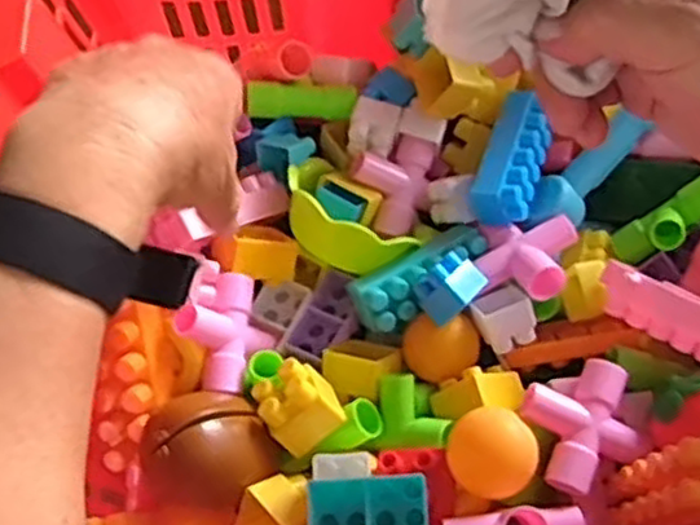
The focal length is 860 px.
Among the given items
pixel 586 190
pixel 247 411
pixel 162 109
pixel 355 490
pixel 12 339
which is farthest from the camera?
pixel 586 190

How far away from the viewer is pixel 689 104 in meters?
0.28

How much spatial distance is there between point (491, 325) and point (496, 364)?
0.02 metres

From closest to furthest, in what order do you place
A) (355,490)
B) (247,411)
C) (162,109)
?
(162,109) → (355,490) → (247,411)

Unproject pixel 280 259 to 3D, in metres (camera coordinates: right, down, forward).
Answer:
(-0.034, -0.001, 0.422)

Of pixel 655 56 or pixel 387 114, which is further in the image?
pixel 387 114

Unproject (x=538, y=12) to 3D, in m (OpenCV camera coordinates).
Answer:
(0.065, -0.085, 0.296)

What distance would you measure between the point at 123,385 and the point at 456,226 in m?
0.17

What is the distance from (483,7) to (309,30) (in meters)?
0.22

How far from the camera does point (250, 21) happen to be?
492 millimetres

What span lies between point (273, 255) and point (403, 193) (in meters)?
0.07

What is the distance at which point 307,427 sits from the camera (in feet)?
1.23

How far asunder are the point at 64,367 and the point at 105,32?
0.27m

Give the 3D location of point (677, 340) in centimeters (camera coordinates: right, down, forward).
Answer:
(14.2, 3.4, 36.3)

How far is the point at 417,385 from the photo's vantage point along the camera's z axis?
0.41m

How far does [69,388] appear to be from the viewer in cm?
26.1

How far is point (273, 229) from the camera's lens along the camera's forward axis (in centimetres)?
43.7

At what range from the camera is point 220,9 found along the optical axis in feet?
1.59

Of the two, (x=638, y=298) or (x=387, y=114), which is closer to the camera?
(x=638, y=298)

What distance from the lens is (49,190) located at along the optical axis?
269 millimetres

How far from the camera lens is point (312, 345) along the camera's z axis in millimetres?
434

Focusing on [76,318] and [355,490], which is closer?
[76,318]

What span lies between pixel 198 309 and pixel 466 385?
125 millimetres
